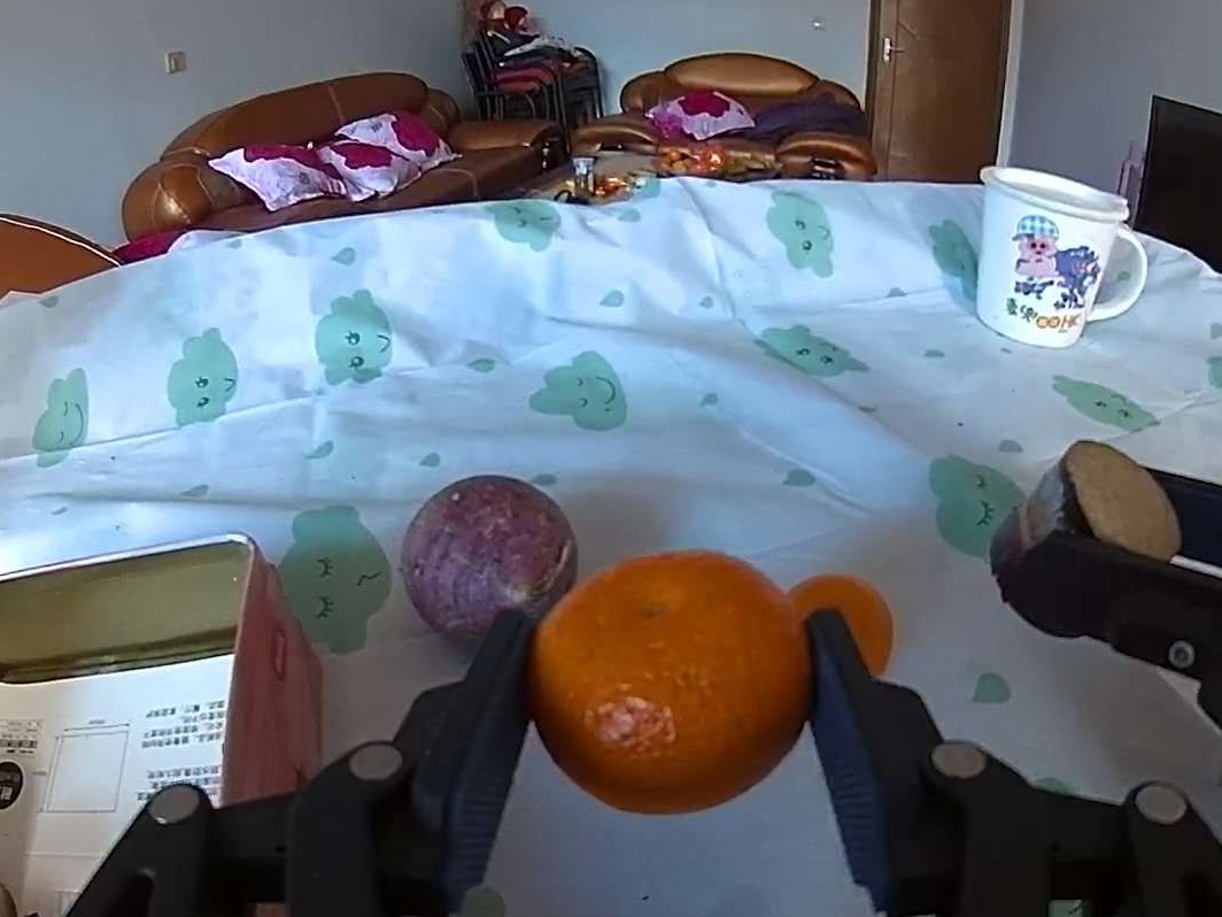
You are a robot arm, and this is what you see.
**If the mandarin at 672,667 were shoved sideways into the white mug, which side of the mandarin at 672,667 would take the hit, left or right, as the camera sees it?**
right

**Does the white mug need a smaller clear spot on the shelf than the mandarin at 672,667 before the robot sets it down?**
no

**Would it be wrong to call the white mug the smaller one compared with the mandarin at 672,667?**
yes

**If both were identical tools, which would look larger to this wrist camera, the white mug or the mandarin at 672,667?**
the mandarin

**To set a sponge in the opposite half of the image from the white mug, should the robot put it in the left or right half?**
left

